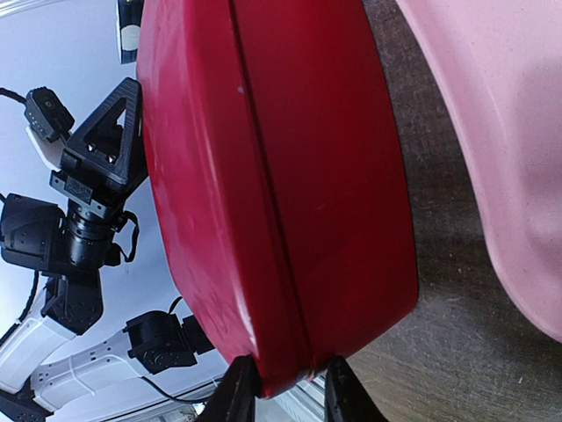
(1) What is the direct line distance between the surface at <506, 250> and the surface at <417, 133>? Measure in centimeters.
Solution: 4.8 centimeters
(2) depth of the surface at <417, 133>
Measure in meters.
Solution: About 0.091 meters.
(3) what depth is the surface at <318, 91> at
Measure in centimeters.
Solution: Depth: 8.1 centimeters.
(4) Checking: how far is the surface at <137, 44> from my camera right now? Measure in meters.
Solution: Close to 0.358 meters.
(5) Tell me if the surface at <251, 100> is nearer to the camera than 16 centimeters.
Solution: Yes.
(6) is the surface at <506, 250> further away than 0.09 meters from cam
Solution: No.
